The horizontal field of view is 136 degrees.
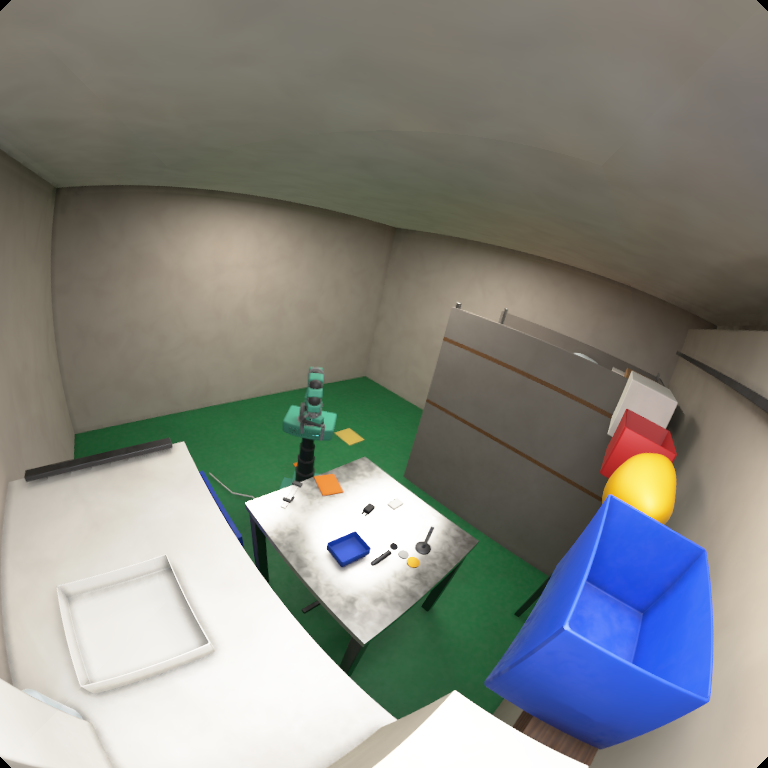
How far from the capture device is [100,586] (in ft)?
2.02

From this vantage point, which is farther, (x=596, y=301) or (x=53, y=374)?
(x=596, y=301)

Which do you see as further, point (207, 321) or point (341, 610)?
point (207, 321)

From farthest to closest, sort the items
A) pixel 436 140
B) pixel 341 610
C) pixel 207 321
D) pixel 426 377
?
1. pixel 426 377
2. pixel 207 321
3. pixel 341 610
4. pixel 436 140

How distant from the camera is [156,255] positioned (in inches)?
103.34

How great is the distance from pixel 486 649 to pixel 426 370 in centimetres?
390.3

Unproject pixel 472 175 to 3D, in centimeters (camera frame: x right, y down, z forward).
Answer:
(41.0, -96.7, 124.2)

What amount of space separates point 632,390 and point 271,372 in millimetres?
4224

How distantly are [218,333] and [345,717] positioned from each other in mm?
3909

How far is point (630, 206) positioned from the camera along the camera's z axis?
0.84 m

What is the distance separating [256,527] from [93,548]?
3.238ft

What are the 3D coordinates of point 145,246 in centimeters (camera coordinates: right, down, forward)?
(-247.0, -142.4, 249.0)

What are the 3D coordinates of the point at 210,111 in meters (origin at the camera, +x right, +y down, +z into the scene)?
(-0.630, -0.989, 0.752)

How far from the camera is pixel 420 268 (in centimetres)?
472.3

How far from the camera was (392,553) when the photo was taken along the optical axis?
1527 mm

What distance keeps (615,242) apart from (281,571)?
3.17 meters

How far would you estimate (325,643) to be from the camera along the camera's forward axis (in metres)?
1.61

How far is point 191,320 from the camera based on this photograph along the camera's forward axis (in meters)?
3.25

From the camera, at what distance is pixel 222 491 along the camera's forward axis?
8.666ft

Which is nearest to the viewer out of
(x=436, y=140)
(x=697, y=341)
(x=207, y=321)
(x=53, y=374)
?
(x=436, y=140)

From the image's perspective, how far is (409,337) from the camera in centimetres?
509.3

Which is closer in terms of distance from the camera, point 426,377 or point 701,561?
point 701,561

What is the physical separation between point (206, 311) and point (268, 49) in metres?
3.45
